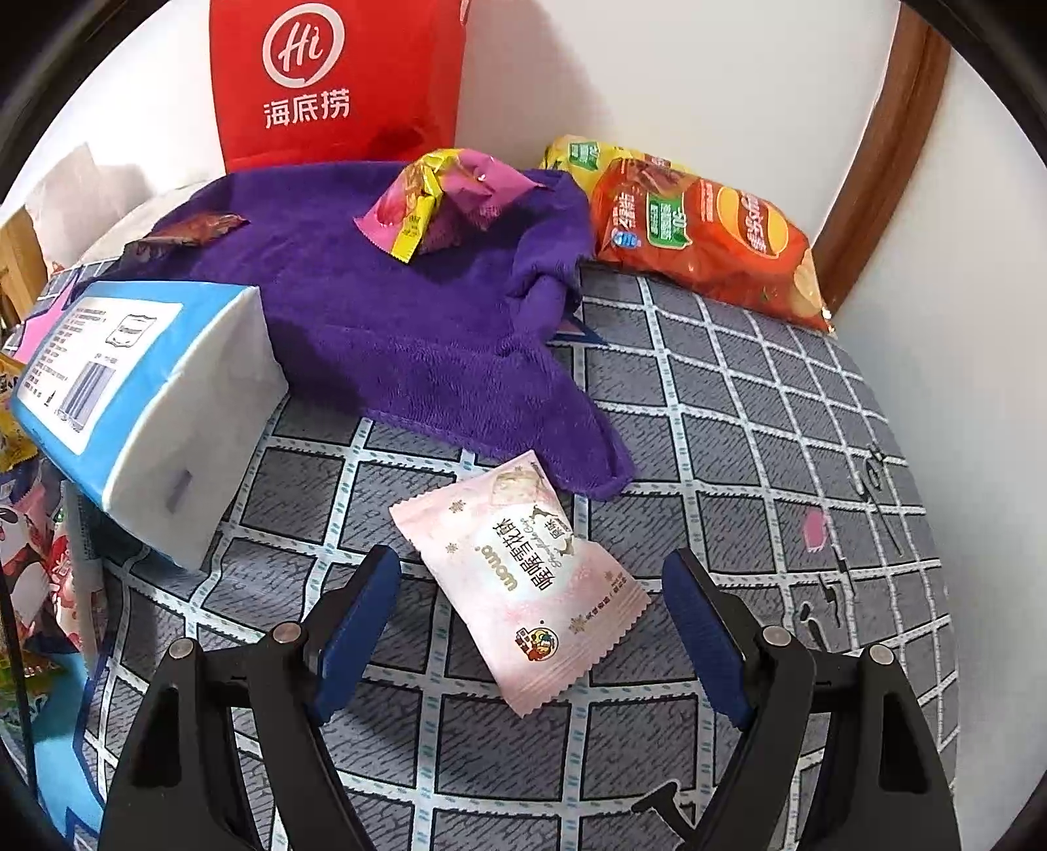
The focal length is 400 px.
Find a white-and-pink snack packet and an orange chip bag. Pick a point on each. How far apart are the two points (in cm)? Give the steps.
White-and-pink snack packet: at (543, 601), depth ≈ 10.2 cm
Orange chip bag: at (728, 246), depth ≈ 22.4 cm
Gap across the image ≈ 21.8 cm
Depth gap = 22.4 − 10.2 = 12.2 cm
Total distance = √(gap across the image² + depth gap²) = √(21.8² + 12.2²) = 25.0 cm
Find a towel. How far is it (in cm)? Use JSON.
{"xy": [456, 355], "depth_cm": 12.7}
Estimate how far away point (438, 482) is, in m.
0.139
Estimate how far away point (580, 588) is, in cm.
10.5
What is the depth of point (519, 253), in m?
0.201
